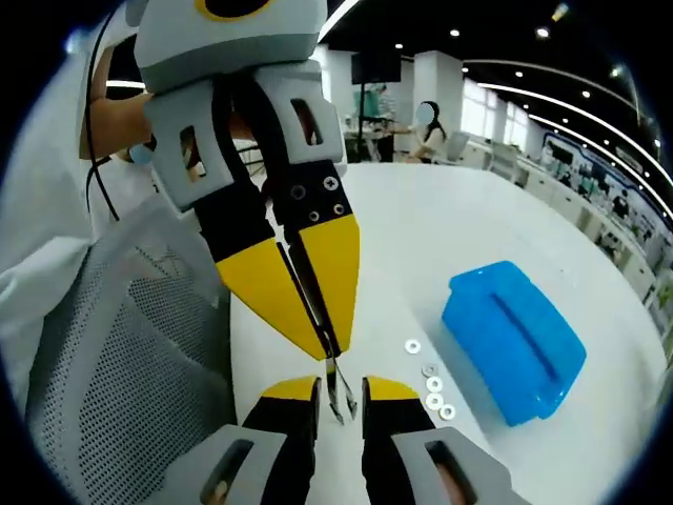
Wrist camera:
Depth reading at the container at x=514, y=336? That's 19.3 cm.
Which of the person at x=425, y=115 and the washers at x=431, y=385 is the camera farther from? It's the person.
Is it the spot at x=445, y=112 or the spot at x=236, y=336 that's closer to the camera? The nearer one is the spot at x=236, y=336.
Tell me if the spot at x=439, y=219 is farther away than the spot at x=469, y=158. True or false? False
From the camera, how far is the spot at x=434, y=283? The depth is 26.8 cm.
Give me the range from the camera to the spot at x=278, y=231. 36.1 cm or so.
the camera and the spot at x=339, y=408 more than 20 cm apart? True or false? False
